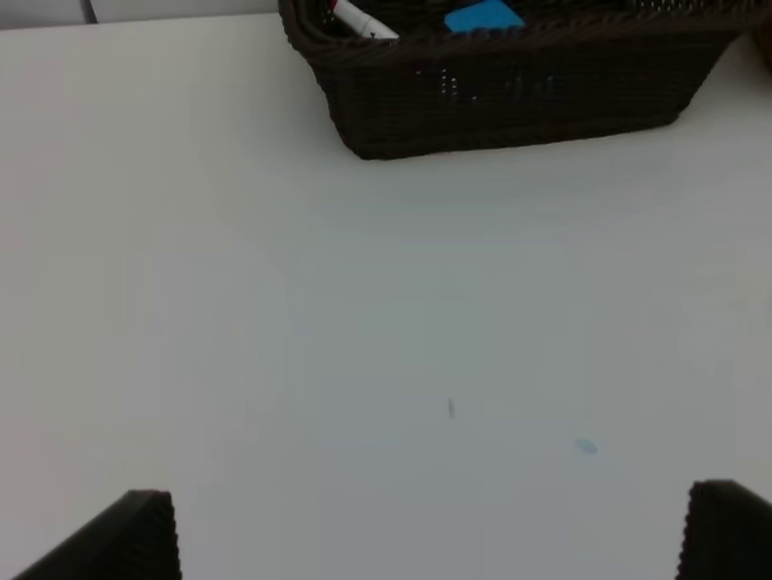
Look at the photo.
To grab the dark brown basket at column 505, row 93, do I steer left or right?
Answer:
Right
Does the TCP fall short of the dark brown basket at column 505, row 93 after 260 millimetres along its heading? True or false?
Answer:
True
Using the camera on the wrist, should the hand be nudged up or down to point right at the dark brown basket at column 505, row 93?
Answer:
Up
